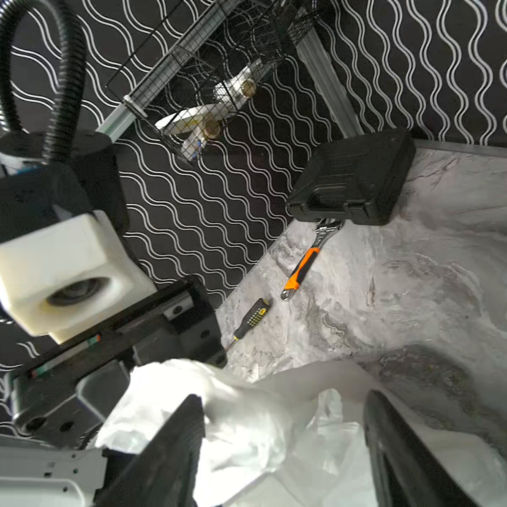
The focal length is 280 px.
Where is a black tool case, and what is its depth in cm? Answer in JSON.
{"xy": [353, 176], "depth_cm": 55.4}
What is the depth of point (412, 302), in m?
0.420
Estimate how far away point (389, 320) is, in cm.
42.4
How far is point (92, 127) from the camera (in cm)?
47.8
